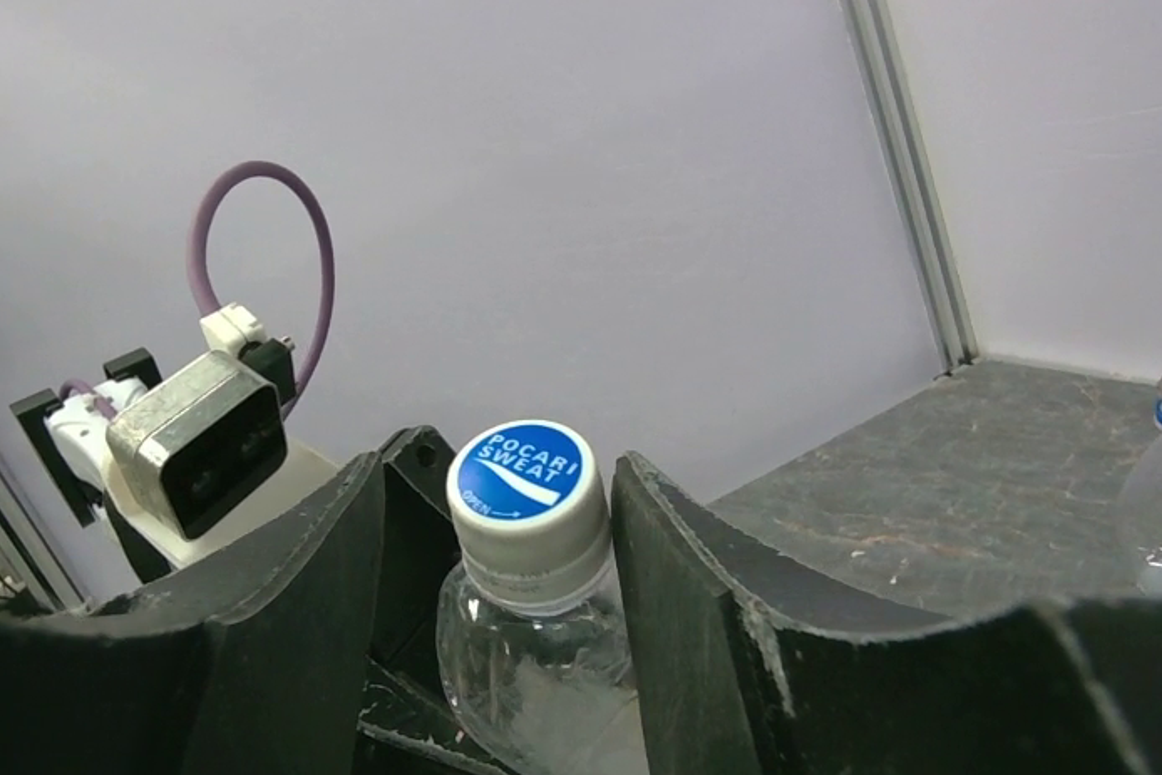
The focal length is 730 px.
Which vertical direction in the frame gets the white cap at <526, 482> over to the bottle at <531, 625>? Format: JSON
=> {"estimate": "down"}
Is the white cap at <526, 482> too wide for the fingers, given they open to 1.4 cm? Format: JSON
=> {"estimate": true}
